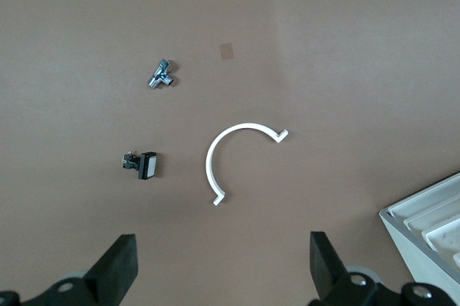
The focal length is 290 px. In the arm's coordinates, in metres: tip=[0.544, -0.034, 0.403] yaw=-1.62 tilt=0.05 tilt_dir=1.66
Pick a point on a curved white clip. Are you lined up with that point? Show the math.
Curved white clip: at (248, 125)
Going straight down, the gripper lands at: (249, 140)
Offset right in the picture ≈ 0.000 m
Offset up in the picture ≈ 0.029 m
Picture right, in the arm's axes = (cos(yaw), sin(yaw)) = (cos(-1.62), sin(-1.62)) = (-0.049, -0.999)
Picture up, in the arm's axes = (-sin(yaw), cos(yaw)) = (0.999, -0.049)
Move = offset right · picture right + offset up · picture up = 0.000 · (-0.049, -0.999) + 0.029 · (0.999, -0.049) = (0.029, -0.001) m
New position = tip + move = (0.544, -0.034) + (0.029, -0.001) = (0.573, -0.035) m
Length of the move = √(0.029² + (-0.001)²) = 0.029 m
Lined up (within 0.02 m)? 0.029 ≥ 0.02, so no
